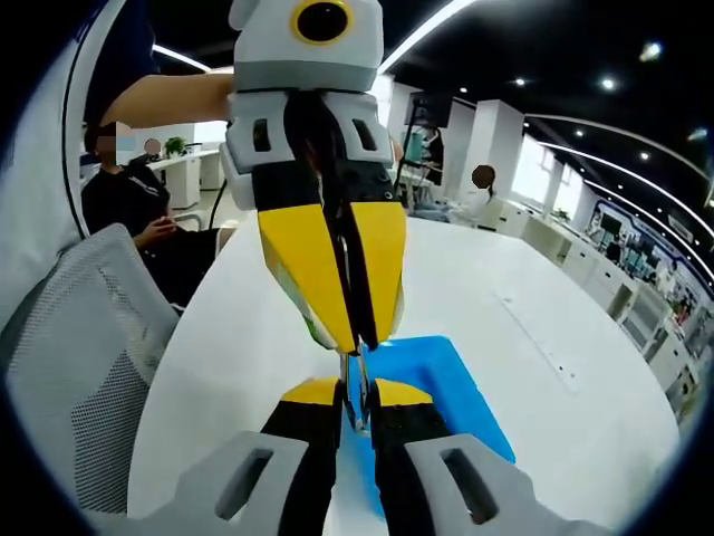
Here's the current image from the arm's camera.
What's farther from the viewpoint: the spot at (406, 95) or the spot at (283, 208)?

the spot at (406, 95)

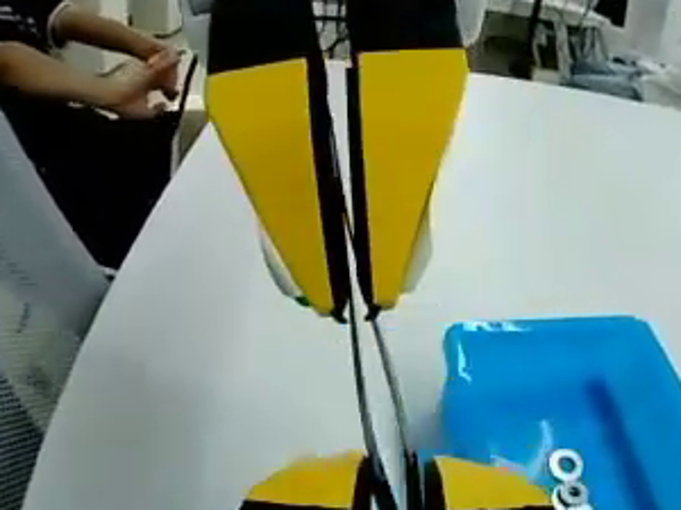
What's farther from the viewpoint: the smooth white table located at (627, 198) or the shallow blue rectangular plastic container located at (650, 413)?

the smooth white table

